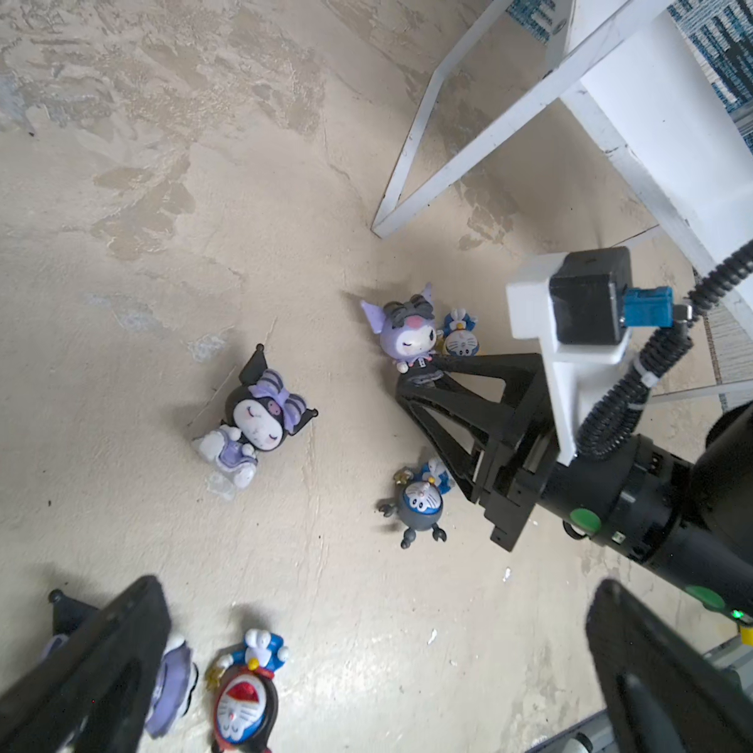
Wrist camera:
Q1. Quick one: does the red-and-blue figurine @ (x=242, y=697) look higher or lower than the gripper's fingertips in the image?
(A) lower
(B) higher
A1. A

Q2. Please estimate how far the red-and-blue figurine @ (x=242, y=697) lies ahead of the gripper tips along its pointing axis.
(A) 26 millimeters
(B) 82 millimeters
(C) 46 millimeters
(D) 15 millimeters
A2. C

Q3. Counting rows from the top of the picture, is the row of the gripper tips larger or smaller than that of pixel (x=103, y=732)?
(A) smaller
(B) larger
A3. A

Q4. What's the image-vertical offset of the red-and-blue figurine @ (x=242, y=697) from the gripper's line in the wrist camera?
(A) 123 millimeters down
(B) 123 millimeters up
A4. A

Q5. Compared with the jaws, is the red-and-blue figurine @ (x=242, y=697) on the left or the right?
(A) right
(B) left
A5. B

